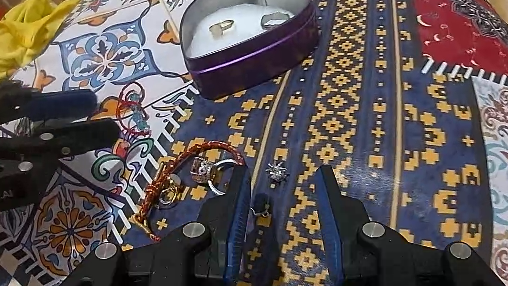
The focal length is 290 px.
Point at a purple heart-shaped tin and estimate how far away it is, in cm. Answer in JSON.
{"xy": [255, 65], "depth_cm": 18.2}
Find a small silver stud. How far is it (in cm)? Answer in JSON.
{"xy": [277, 171], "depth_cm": 14.8}
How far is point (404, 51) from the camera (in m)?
0.185
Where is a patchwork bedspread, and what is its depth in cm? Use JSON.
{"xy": [382, 75], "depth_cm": 17.5}
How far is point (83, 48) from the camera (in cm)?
22.6
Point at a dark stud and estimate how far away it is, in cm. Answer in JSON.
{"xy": [261, 204], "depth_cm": 13.9}
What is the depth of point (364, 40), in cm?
20.1
